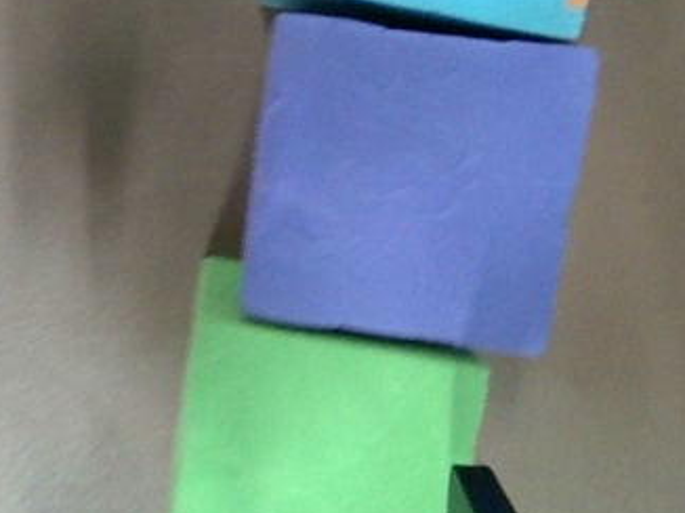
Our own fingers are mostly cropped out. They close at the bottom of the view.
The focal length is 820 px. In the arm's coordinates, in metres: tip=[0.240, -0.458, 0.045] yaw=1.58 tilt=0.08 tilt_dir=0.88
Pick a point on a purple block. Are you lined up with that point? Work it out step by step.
Purple block: pixel (419, 156)
Spot straight below the gripper: (209, 506)
Offset right in the image ~ 0.041 m
Offset up in the image ~ 0.070 m
Image right, in the arm's axes = (cos(yaw), sin(yaw)) = (cos(1.58), sin(1.58)) = (-0.009, 1.000)
Image up, in the arm's axes = (-sin(yaw), cos(yaw)) = (-1.000, -0.009)
Move = offset right * image right + offset up * image up = 0.041 * (-0.009, 1.000) + 0.070 * (-1.000, -0.009) = (-0.070, 0.040) m
New position = tip + move = (0.240, -0.458) + (-0.070, 0.040) = (0.170, -0.418) m
Length of the move = sqrt((-0.070)**2 + 0.040**2) = 0.081 m
Lined up (within 0.02 m)? 0.081 >= 0.02, so no
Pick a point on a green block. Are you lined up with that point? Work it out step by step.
Green block: pixel (322, 440)
Spot straight below the gripper: (209, 506)
Offset right in the image ~ 0.023 m
Offset up in the image ~ 0.013 m
Image right, in the arm's axes = (cos(yaw), sin(yaw)) = (cos(1.58), sin(1.58)) = (-0.009, 1.000)
Image up, in the arm's axes = (-sin(yaw), cos(yaw)) = (-1.000, -0.009)
Move = offset right * image right + offset up * image up = 0.023 * (-0.009, 1.000) + 0.013 * (-1.000, -0.009) = (-0.013, 0.023) m
New position = tip + move = (0.240, -0.458) + (-0.013, 0.023) = (0.227, -0.435) m
Length of the move = sqrt((-0.013)**2 + 0.023**2) = 0.026 m
Lined up (within 0.02 m)? 0.026 >= 0.02, so no
